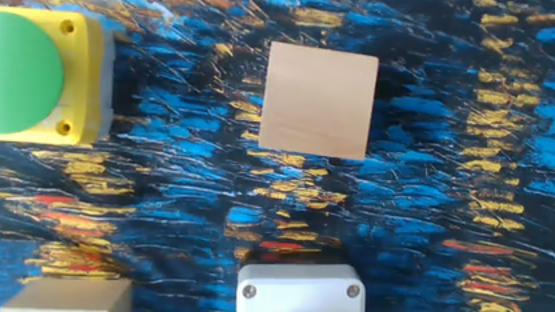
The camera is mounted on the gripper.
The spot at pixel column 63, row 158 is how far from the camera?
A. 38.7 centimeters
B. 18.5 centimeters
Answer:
A.
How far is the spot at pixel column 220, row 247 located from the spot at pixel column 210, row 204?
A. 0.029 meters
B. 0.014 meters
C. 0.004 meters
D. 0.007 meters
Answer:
A.
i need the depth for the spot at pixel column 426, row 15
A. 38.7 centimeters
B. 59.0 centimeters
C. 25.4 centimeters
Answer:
A.
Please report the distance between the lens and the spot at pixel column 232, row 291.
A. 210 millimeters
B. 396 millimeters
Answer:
B.
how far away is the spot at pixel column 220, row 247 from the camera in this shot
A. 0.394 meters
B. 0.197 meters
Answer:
A.
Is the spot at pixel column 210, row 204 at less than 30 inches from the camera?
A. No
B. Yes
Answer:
B.
